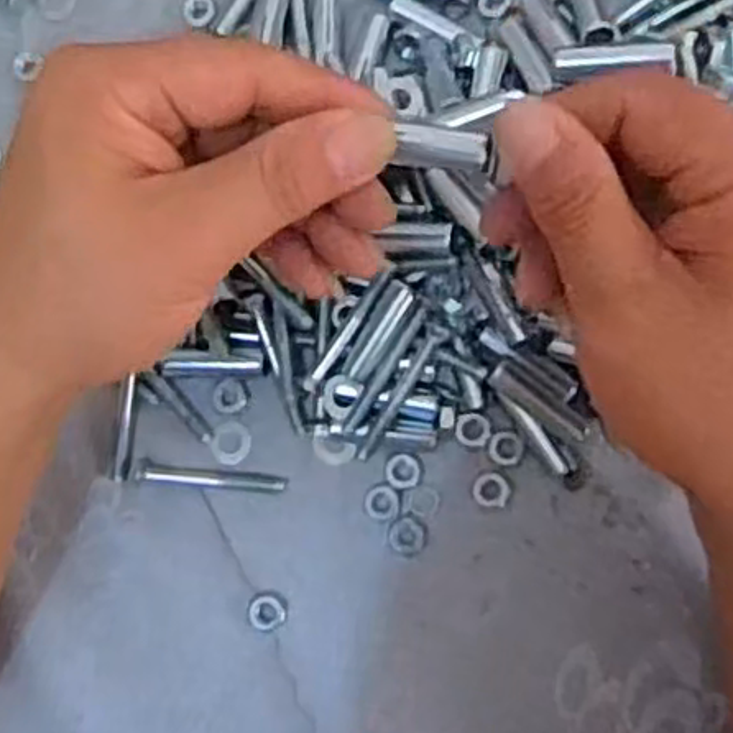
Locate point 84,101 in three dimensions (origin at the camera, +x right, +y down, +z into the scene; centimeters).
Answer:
(-7.0, -6.6, 25.4)

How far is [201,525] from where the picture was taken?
38.1cm

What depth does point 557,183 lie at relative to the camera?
0.273m

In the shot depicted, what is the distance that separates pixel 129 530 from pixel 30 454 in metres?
0.089

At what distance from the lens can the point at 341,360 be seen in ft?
1.224

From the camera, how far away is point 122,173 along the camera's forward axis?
25.5 cm

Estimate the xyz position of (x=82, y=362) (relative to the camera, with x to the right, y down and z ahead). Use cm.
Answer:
(-7.9, -0.1, 28.0)

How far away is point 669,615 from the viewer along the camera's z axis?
0.368 m

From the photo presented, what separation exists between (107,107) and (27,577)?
201mm

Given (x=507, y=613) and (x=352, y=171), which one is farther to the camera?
(x=507, y=613)

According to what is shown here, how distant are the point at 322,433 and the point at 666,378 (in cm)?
14.8

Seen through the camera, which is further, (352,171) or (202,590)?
(202,590)

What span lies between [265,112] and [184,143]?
0.027m

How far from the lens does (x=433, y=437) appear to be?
378 mm

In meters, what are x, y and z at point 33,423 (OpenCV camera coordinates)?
(-0.097, 0.016, 0.292)

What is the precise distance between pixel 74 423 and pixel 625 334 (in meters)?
0.214

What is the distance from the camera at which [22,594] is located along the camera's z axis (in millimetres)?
378

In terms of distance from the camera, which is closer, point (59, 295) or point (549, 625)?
point (59, 295)

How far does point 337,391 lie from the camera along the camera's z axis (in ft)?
1.231

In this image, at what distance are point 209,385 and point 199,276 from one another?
0.125m

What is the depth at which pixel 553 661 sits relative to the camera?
14.58 inches
